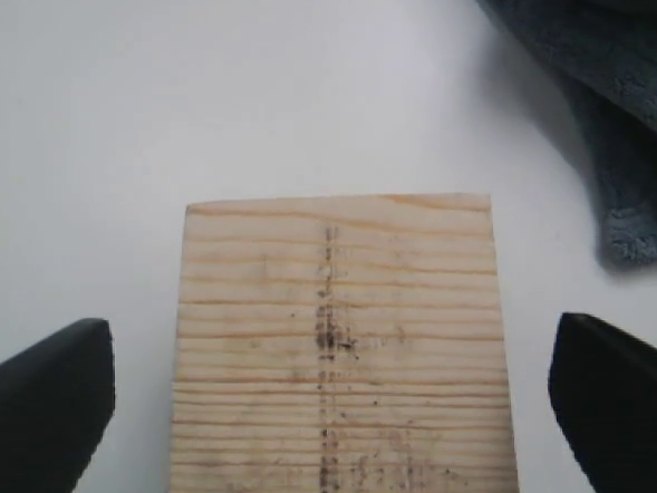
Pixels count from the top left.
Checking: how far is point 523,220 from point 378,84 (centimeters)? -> 8.3cm.
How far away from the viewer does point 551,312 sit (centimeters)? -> 20.8cm.
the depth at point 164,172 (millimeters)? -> 234mm.
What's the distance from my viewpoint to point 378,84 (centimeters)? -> 23.4cm.
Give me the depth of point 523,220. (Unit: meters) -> 0.216m.
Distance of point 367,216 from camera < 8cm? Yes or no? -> No.
